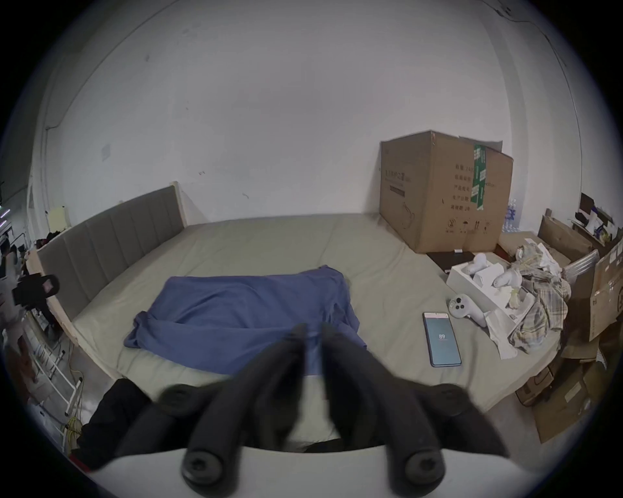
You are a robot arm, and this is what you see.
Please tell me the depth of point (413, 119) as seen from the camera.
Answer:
The camera is 0.901 metres from point (413, 119).
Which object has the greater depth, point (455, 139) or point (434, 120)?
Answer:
Point (434, 120) is further.
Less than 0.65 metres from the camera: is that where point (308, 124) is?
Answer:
no
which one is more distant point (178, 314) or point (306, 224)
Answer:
Farther: point (306, 224)
